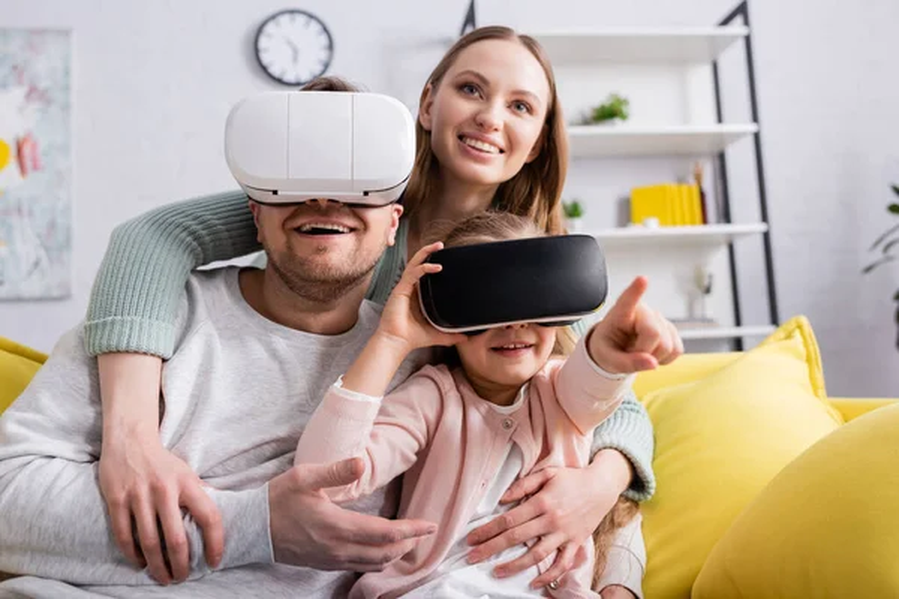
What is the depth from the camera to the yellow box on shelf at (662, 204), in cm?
330.7
